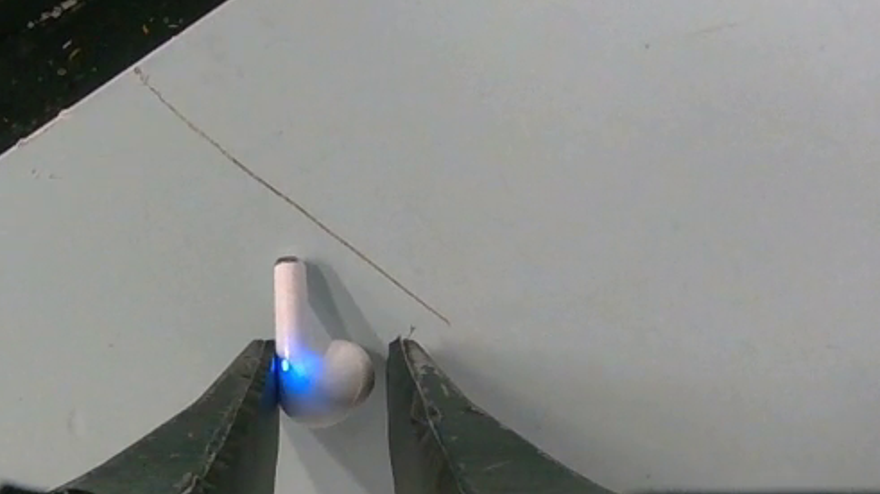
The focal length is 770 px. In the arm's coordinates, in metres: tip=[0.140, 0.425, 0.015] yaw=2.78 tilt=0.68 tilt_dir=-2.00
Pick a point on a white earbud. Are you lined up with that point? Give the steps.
White earbud: pixel (327, 376)
Where the gripper would land, going straight down: (333, 356)
Error right in the picture ~ -0.002 m
Error up in the picture ~ -0.002 m
Picture right, in the arm's axes = (cos(yaw), sin(yaw)) = (cos(2.78), sin(2.78)) = (-0.935, 0.354)
Picture up, in the arm's axes = (-sin(yaw), cos(yaw)) = (-0.354, -0.935)
Move = error right * picture right + error up * picture up = -0.002 * (-0.935, 0.354) + (-0.002) * (-0.354, -0.935) = (0.003, 0.001) m
Goal = tip + move = (0.140, 0.425) + (0.003, 0.001) = (0.143, 0.426) m
Distance to move = sqrt(0.003**2 + 0.001**2) = 0.003 m
Lined up (within 0.02 m)? 0.003 < 0.02, so yes
